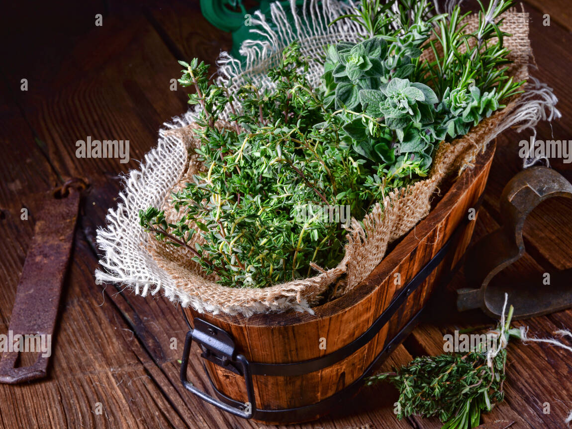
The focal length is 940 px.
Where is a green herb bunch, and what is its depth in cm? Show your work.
Position in the image: (269, 180)
Edge pixels: (233, 285), (306, 60)
Apparent size = √((306 − 233)² + (285 − 60)²) = 237 px
Physical size ≈ 17.7 cm
Depth = focal length × physical size ÷ apparent size = 940 × 17.7 ÷ 237 = 70.2 cm
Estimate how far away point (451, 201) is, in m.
0.755
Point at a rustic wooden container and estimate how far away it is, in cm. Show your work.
Position in the image: (334, 324)
Edge pixels: (215, 404), (495, 146)
Apparent size = √((495 − 215)² + (404 − 146)²) = 381 px
Physical size ≈ 29.7 cm
Depth = focal length × physical size ÷ apparent size = 940 × 29.7 ÷ 381 = 73.3 cm
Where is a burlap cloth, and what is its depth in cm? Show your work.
Position in the image: (364, 236)
Edge pixels: (96, 274), (525, 74)
Apparent size = √((525 − 96)² + (274 − 74)²) = 473 px
Physical size ≈ 36.7 cm
Depth = focal length × physical size ÷ apparent size = 940 × 36.7 ÷ 473 = 72.9 cm
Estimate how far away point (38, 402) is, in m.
0.784
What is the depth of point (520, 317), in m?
0.841
